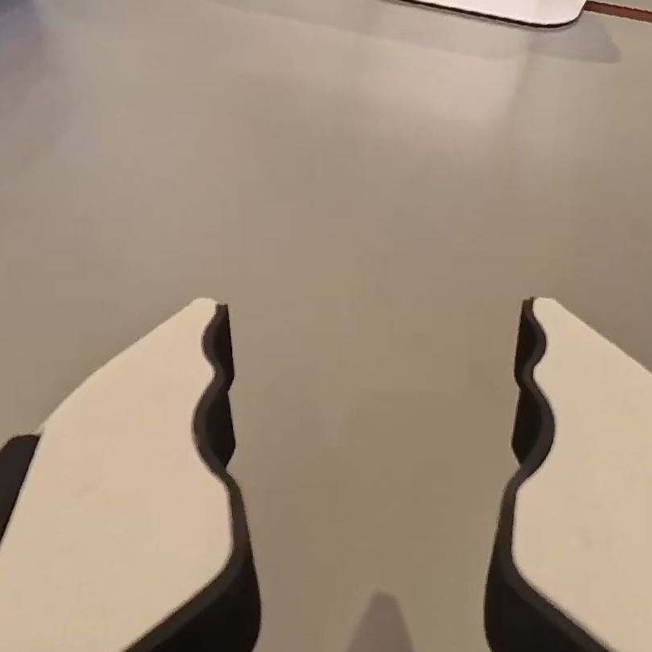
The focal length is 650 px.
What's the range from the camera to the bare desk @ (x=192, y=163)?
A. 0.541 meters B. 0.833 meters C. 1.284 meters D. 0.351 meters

D. 0.351 meters

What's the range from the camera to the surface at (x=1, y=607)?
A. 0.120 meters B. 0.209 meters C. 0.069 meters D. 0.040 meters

C. 0.069 meters

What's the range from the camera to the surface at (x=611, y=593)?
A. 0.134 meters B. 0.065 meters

B. 0.065 meters

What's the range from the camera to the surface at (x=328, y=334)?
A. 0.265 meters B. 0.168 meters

A. 0.265 meters

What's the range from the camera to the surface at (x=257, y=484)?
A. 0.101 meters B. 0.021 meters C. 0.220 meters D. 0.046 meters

C. 0.220 meters

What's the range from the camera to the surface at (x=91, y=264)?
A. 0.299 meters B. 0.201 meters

A. 0.299 meters

